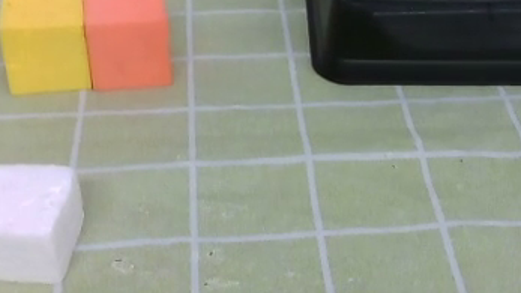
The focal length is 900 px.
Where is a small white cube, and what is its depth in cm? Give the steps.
Location: (20, 223)
Opposite edges: (16, 281), (23, 164)
Span in pixels = sqrt((23 - 16)^2 + (281 - 164)^2) = 117 px
Real span ≈ 4.3 cm
Depth = focal length * real span / span in pixels = 900 * 4.3 / 117 = 33.1 cm
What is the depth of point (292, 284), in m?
0.34
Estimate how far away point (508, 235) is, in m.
0.36
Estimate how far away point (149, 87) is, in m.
0.42
